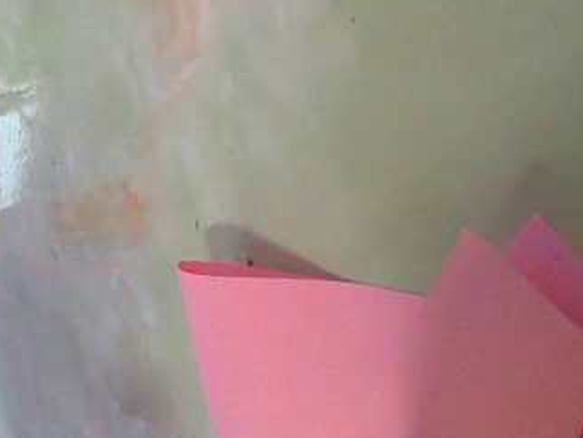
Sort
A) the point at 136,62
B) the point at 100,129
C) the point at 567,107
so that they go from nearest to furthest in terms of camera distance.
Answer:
1. the point at 567,107
2. the point at 136,62
3. the point at 100,129

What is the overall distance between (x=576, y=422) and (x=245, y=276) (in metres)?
0.06

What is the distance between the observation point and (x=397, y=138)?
0.264 ft

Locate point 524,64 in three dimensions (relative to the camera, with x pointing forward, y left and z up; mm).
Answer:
(64, -22, 14)

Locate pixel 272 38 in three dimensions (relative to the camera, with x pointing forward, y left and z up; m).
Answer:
(0.096, 0.002, 0.024)

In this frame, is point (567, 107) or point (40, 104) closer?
point (567, 107)

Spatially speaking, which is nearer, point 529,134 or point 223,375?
point 529,134

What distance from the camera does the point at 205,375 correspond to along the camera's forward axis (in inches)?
5.35

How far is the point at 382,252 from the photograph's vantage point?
8.7 centimetres

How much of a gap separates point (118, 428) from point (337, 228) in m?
0.13

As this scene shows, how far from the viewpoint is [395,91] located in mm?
79

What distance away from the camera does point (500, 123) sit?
68mm

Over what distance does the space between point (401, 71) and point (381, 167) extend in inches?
0.47

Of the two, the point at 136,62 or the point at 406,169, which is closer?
the point at 406,169

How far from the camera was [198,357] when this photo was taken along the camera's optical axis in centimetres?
14.0

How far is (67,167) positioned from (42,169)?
0.02 meters

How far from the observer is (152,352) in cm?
16.0

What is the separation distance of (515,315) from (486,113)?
0.02 m

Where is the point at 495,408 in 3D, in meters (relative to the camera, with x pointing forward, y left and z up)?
(0.076, -0.023, -0.021)

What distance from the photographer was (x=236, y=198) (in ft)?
0.37

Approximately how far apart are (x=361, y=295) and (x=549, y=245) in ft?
0.10

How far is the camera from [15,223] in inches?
9.15

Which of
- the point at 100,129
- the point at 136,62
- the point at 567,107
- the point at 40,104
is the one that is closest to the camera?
the point at 567,107
